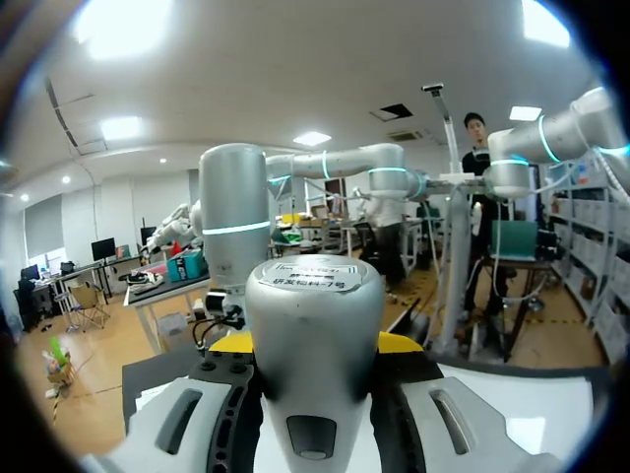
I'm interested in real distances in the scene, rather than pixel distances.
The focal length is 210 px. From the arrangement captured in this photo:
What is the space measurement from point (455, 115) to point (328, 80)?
2.275 metres

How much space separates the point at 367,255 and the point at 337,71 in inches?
85.72

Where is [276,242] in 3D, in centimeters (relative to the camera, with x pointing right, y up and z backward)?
(-54.1, 1.3, -252.1)

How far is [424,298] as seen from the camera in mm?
2152

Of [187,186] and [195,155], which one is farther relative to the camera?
[187,186]

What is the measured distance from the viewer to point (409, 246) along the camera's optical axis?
3.414 m

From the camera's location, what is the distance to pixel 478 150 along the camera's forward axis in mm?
1139

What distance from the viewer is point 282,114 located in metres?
2.733

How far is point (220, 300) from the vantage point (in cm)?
28.3

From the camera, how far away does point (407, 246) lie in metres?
2.995

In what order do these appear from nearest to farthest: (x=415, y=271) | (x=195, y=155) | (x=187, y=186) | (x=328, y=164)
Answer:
(x=328, y=164) < (x=415, y=271) < (x=195, y=155) < (x=187, y=186)

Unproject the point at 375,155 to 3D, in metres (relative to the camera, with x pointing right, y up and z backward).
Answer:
(0.171, 0.274, -0.587)

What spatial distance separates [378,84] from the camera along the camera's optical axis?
1940 millimetres

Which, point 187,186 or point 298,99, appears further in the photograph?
point 187,186

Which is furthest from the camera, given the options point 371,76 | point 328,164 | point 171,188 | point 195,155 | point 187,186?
point 187,186

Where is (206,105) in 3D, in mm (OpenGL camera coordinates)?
(-1475, 1786, -1957)

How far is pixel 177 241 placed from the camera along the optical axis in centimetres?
125.8

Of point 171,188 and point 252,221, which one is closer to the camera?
point 252,221

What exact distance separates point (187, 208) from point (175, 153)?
6.559ft

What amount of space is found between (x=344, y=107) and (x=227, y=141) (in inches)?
88.58

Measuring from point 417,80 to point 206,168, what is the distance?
272.3 cm

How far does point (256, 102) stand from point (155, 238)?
2.180 metres

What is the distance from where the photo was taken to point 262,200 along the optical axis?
26.3 cm
